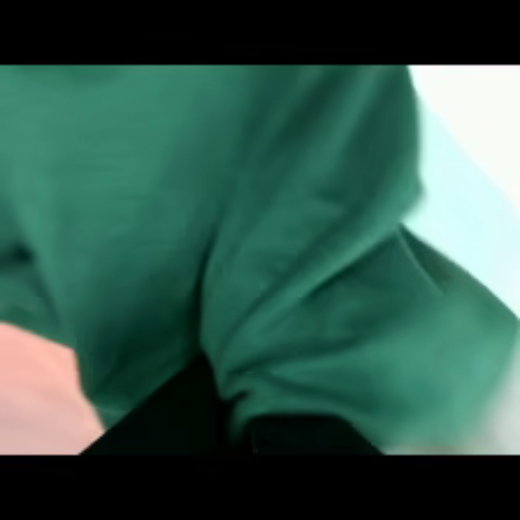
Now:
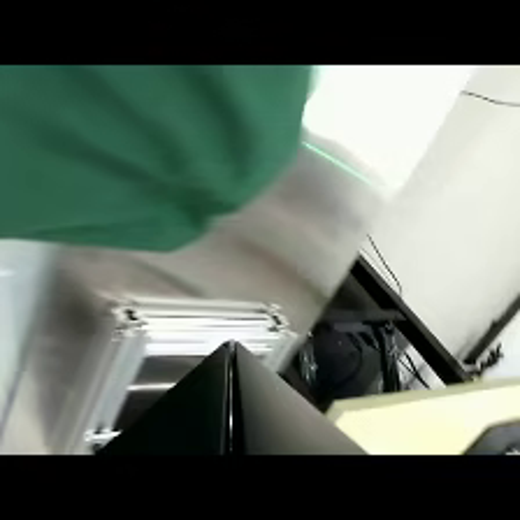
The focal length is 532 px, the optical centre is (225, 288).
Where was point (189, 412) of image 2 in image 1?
on the gripper
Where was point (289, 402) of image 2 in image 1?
on the gripper
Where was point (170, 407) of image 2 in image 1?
on the gripper
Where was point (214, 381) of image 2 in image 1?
on the gripper
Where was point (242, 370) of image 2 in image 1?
on the gripper
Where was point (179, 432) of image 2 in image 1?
on the gripper
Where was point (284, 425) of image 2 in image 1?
on the gripper
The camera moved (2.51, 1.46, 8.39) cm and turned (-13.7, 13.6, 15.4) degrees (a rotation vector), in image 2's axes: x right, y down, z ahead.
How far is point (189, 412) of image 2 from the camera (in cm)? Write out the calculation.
In image 1: it moves with the camera, so can't triangulate
Depth ≈ 11.7 cm
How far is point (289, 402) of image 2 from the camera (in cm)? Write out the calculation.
In image 1: it moves with the camera, so can't triangulate
Depth ≈ 12.3 cm
